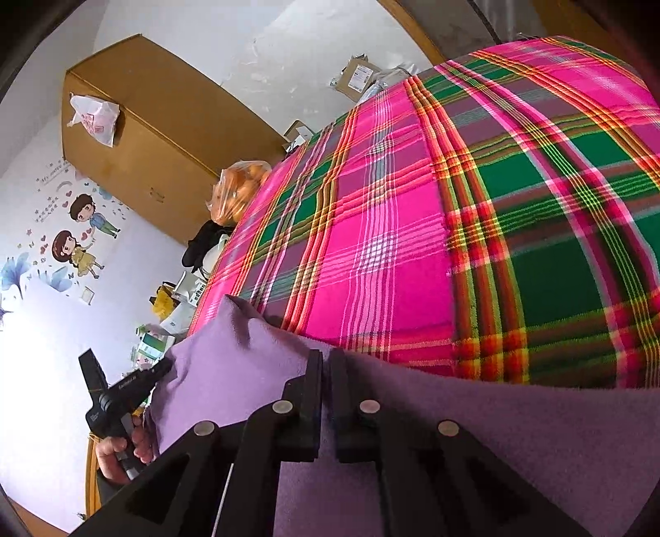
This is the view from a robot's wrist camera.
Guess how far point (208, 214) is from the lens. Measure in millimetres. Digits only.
1200
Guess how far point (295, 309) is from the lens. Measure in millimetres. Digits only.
190
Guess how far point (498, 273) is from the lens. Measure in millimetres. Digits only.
94
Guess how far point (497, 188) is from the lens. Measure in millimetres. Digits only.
112
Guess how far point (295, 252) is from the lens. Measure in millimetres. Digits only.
241
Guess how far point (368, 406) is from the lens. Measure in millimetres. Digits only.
80
